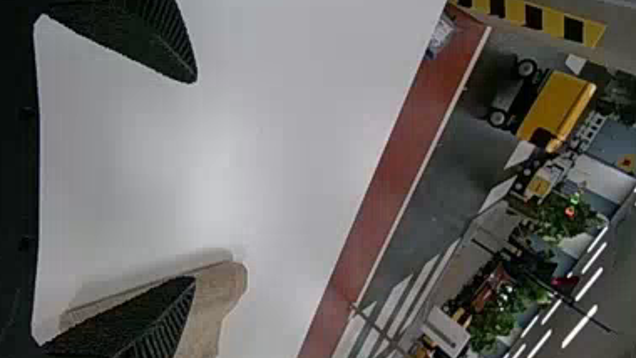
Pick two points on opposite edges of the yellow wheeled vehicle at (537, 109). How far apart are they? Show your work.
Real size ≈ 69.6 cm
Endpoints: (523, 139), (555, 71)
Size in the image = √((555 - 523)² + (139 - 71)²) = 75 px
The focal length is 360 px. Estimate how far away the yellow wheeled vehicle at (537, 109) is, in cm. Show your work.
Depth = focal length × real size / size in the image = 360 × 69.6 / 75 = 334.1 cm
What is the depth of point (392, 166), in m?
2.67
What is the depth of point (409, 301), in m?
5.36
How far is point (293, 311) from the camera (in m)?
0.62
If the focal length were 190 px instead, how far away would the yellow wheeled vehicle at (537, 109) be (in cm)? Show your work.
Depth = focal length × real size / size in the image = 190 × 69.6 / 75 = 176.3 cm
